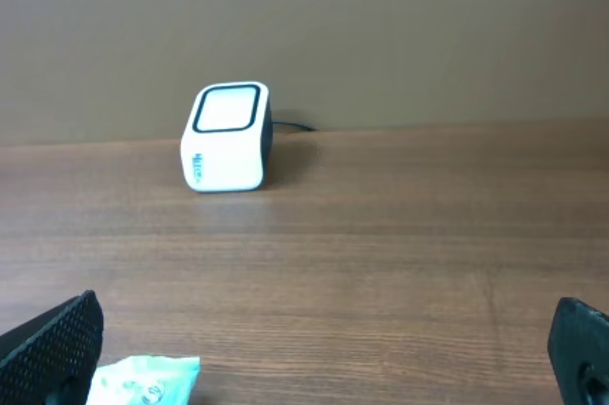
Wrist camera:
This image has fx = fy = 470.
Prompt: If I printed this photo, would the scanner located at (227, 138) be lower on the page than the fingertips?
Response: no

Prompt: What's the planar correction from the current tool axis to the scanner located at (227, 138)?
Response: left by 108mm, then down by 127mm

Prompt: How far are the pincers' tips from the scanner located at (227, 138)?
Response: 424mm

